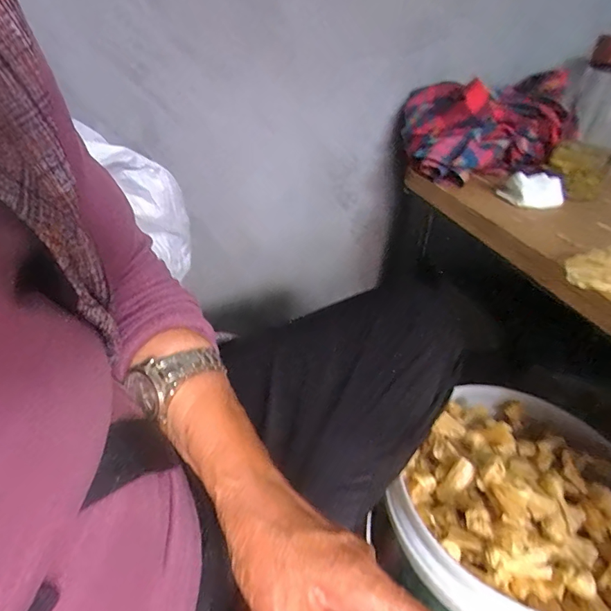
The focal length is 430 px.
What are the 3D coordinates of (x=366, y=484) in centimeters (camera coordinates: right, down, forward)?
(6.0, 17.7, 42.4)

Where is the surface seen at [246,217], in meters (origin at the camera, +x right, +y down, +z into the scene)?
(-0.098, -0.147, 0.718)

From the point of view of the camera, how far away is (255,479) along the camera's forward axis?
0.250m

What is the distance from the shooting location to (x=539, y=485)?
1.399 ft

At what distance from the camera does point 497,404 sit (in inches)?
21.78

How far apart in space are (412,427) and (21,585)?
335 mm

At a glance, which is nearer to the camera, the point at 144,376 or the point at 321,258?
the point at 144,376

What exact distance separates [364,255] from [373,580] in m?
0.558

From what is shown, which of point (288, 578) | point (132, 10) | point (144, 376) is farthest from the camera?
point (132, 10)

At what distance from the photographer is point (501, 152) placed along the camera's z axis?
587mm

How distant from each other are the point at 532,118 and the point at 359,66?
0.253 meters

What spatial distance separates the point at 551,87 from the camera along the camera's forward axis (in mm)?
644

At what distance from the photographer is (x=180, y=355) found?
285mm

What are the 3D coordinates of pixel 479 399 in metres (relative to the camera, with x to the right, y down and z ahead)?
(0.229, 0.123, 0.561)

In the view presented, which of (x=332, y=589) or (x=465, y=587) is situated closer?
(x=332, y=589)

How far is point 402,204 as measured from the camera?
2.205 feet

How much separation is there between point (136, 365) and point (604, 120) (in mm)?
760

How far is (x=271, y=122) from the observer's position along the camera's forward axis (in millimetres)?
658

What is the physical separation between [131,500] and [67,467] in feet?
0.144

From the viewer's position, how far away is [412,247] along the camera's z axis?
0.653 metres

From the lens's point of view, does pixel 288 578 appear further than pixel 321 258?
No

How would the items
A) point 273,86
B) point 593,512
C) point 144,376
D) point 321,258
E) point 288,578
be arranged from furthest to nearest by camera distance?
point 321,258 → point 273,86 → point 593,512 → point 144,376 → point 288,578

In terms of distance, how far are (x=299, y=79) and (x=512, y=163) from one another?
331mm
